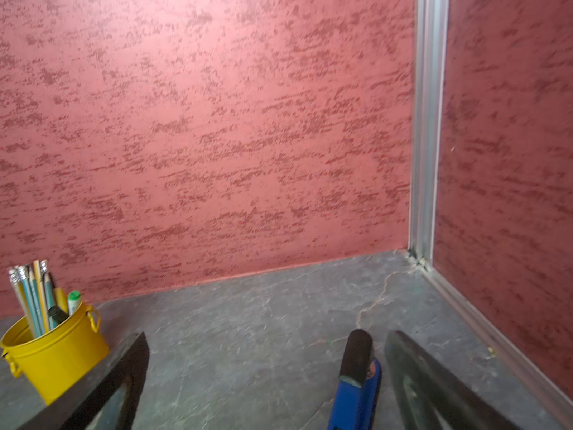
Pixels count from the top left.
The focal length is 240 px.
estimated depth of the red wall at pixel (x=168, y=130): 43 centimetres
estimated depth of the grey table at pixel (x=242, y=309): 45 centimetres
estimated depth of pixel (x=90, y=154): 43 centimetres
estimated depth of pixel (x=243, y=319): 43 centimetres
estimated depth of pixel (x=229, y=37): 39 centimetres
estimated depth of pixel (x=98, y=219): 48 centimetres
